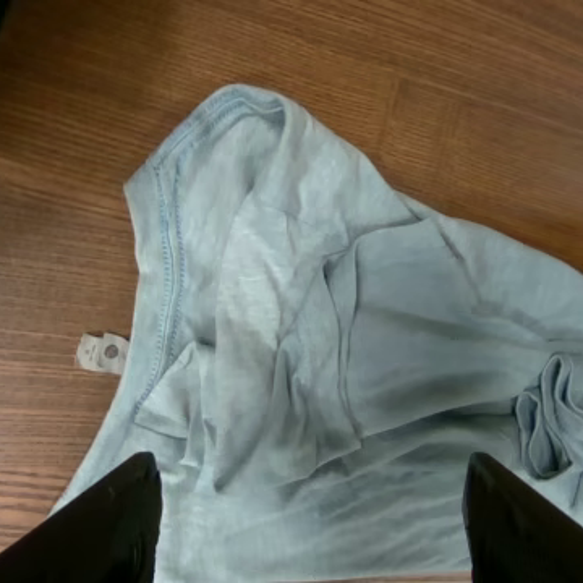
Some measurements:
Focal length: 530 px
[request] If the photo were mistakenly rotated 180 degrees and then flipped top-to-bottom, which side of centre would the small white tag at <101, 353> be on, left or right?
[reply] Right.
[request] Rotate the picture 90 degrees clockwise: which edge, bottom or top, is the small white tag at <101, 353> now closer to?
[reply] Top.
